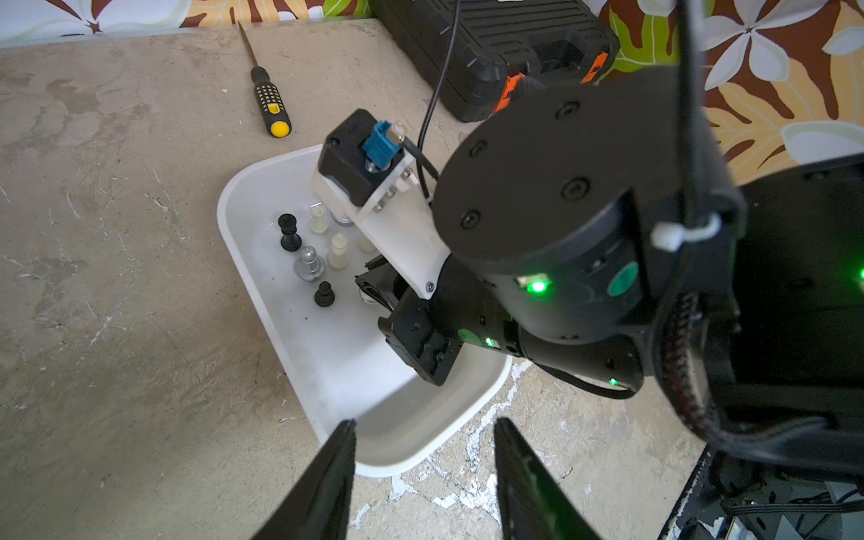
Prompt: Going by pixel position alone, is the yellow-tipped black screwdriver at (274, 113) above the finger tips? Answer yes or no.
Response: yes

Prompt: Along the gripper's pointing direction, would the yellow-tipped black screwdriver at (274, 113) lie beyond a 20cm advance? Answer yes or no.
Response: yes

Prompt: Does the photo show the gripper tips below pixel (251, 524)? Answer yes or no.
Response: no

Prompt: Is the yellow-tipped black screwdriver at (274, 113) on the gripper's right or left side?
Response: left

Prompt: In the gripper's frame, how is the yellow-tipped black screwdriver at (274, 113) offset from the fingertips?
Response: 16.2cm to the left, 7.8cm up, 28.9cm forward

